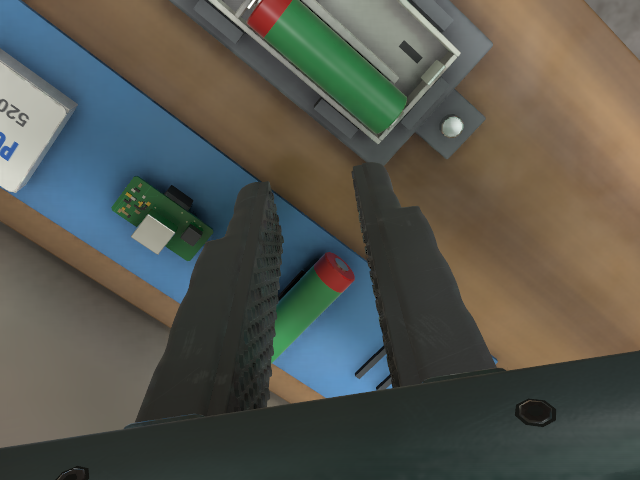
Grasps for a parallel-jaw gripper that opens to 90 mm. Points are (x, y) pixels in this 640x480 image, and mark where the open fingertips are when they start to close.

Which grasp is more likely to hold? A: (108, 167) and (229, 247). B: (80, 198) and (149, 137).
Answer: A

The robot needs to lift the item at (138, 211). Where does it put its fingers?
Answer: [[137, 251], [197, 176]]

